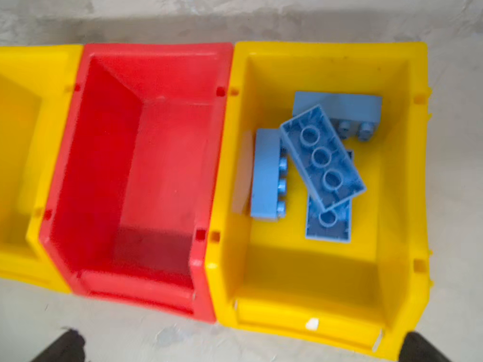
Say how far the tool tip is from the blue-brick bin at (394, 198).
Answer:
I estimate 6.0 inches.
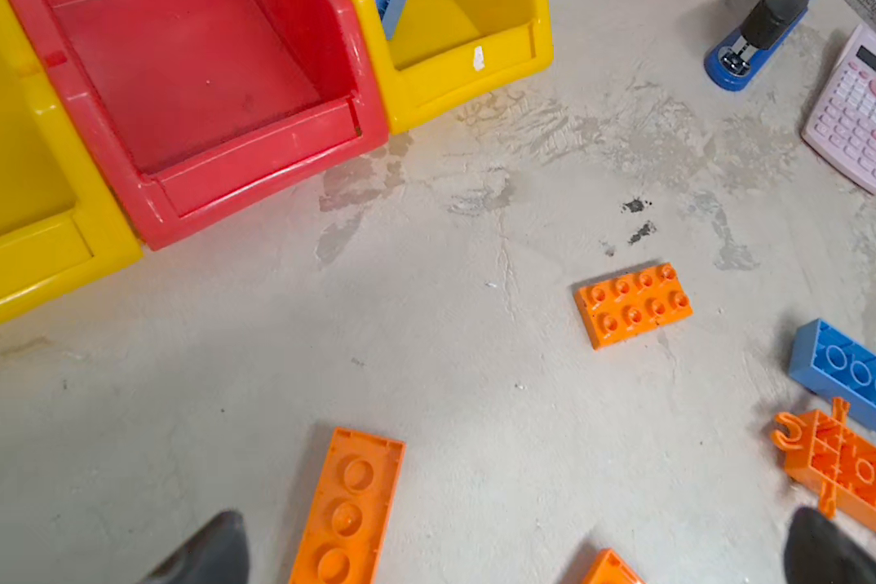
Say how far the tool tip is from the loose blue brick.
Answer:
I estimate 11.5 inches.
